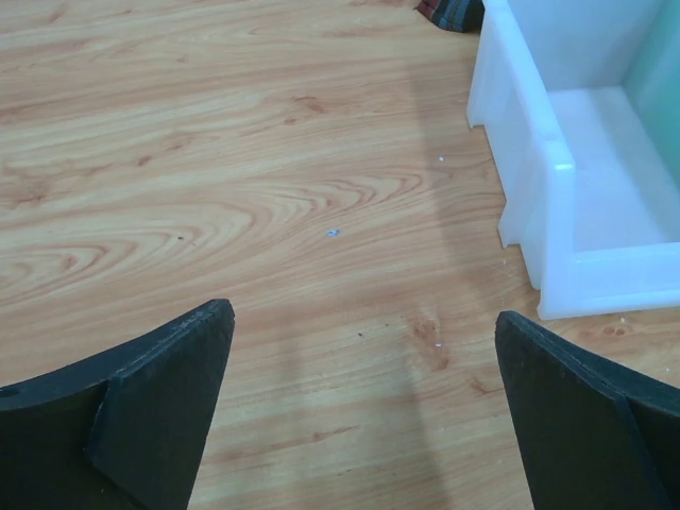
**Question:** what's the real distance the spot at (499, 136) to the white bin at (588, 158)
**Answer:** 63 millimeters

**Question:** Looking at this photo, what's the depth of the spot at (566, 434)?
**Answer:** 93 millimeters

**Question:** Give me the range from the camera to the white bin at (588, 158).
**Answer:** 267 millimeters

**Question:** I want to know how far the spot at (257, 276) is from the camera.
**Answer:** 247 millimeters

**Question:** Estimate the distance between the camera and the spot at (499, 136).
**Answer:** 250 millimeters

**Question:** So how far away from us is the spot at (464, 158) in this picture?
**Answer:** 278 millimeters

